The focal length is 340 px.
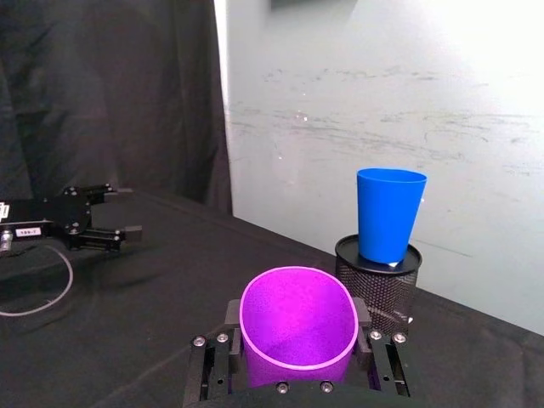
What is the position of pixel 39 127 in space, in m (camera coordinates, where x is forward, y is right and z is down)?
(0.738, -0.516, -0.173)

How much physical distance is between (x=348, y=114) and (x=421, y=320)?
51.4cm

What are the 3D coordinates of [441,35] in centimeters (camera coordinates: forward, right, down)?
(59.9, 30.7, -30.6)

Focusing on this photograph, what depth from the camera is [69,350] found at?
0.333m

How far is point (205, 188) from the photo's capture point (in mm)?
1084

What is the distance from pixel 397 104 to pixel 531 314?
0.466 metres

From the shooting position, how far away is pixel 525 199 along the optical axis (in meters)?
0.565

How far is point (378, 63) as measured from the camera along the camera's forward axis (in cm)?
69.2

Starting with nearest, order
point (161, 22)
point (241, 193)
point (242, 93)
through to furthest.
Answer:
point (161, 22) < point (242, 93) < point (241, 193)

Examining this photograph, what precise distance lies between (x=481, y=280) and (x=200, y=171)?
792mm

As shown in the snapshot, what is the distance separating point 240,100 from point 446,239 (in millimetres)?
688

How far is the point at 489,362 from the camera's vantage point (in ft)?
1.082

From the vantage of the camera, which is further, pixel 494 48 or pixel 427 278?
pixel 427 278

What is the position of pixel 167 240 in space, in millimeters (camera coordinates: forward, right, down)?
(584, -182, 64)

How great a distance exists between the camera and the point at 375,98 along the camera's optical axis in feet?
2.347

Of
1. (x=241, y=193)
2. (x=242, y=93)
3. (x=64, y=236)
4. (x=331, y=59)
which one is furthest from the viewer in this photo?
(x=241, y=193)

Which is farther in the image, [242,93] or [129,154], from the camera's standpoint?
[242,93]

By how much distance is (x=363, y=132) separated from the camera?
75.3cm

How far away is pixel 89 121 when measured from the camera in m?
0.798

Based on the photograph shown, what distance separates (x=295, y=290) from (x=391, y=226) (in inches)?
6.61

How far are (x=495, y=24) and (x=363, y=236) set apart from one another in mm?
480

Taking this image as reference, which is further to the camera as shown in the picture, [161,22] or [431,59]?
[161,22]

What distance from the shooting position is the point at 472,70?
1.897 ft
